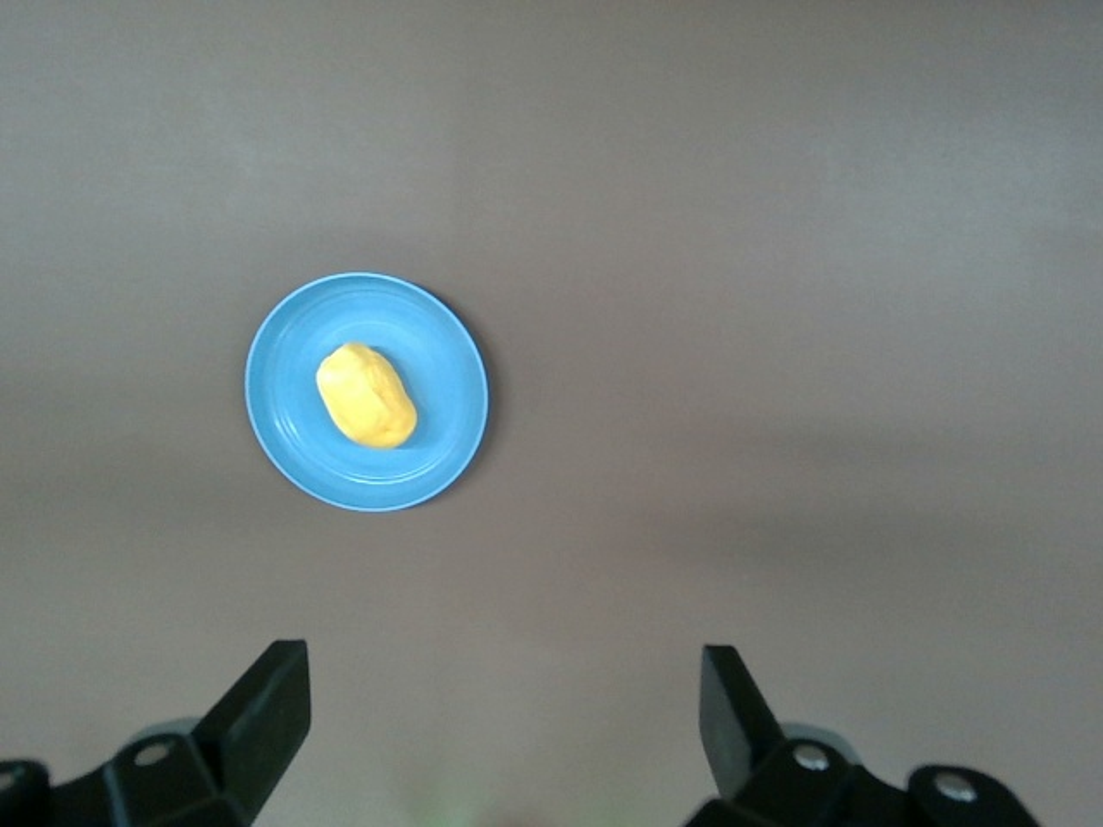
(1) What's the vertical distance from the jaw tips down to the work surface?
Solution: 40.9 cm.
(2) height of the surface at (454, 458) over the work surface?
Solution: 1.9 cm.
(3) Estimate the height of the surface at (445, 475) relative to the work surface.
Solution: 2.1 cm.
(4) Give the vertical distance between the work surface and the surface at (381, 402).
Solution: 4.9 cm.
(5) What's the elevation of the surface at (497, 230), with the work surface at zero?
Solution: 0.0 cm.
